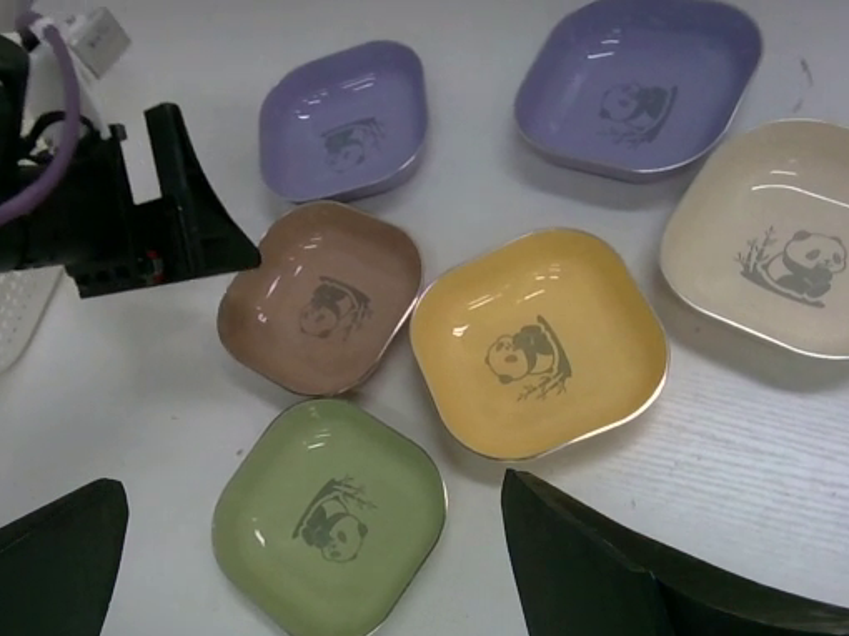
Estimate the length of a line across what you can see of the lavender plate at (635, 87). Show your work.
True size ≈ 14.3 cm
Edges: (548, 39), (729, 124)
Size in the image = √((729 − 548)² + (124 − 39)²) = 200 px
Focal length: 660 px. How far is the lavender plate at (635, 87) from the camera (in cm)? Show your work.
Distance from the camera = focal length × true size / size in the image = 660 × 14.3 / 200 = 47.2 cm
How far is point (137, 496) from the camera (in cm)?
51.5
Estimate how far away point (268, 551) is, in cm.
45.3
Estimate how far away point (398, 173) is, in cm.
49.9
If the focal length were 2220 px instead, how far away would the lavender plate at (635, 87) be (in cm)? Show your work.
Distance from the camera = focal length × true size / size in the image = 2220 × 14.3 / 200 = 158.7 cm
